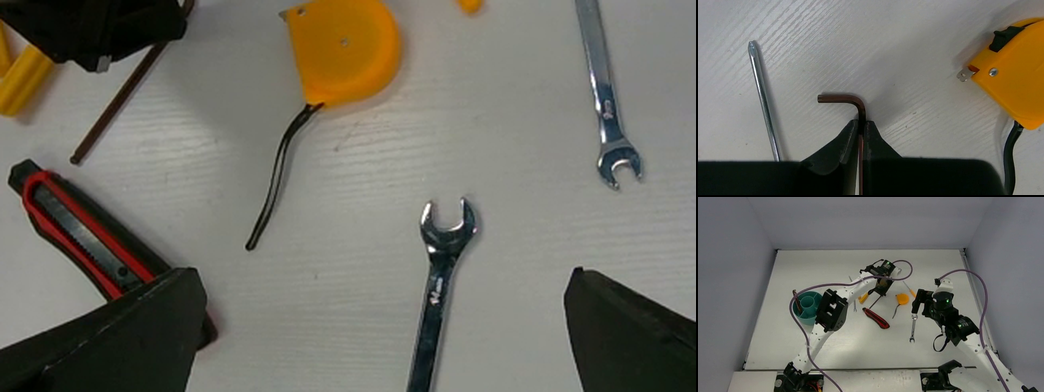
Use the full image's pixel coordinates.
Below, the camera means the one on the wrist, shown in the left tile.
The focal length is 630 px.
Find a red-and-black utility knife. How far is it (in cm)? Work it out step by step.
Position in the image: (75, 232)
Opposite edges: (62, 250), (100, 207)
Apparent size = √((100 - 62)² + (250 - 207)²) = 57 px
Physical size ≈ 3.1 cm
Distance = focal length · physical size / apparent size = 630 · 3.1 / 57 = 34.3 cm
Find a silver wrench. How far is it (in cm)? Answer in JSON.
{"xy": [427, 351], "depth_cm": 30.8}
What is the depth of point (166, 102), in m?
0.36
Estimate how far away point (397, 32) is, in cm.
32.3
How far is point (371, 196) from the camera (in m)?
0.33
